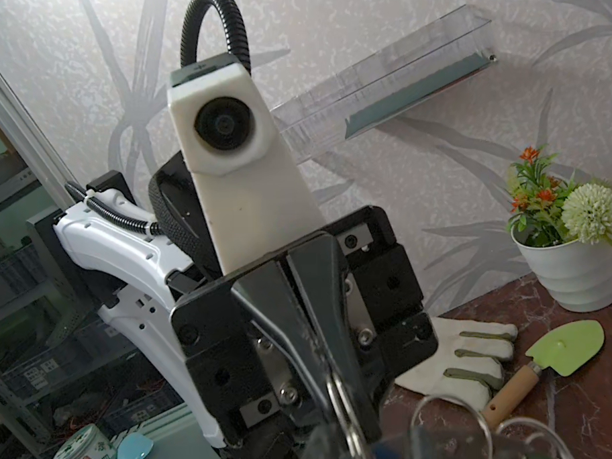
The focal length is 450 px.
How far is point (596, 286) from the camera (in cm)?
57.9
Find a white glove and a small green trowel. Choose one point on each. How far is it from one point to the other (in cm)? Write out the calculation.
White glove: pixel (463, 369), depth ≈ 60.4 cm
Small green trowel: pixel (570, 343), depth ≈ 56.5 cm
Difference in the image plane ≈ 13.3 cm
Depth difference = 60.4 - 56.5 = 3.9 cm
Straight-line distance = √(difference in the image plane² + depth difference²) = √(13.3² + 3.9²) = 13.9 cm
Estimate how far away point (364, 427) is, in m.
0.12
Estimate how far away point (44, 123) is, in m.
0.77
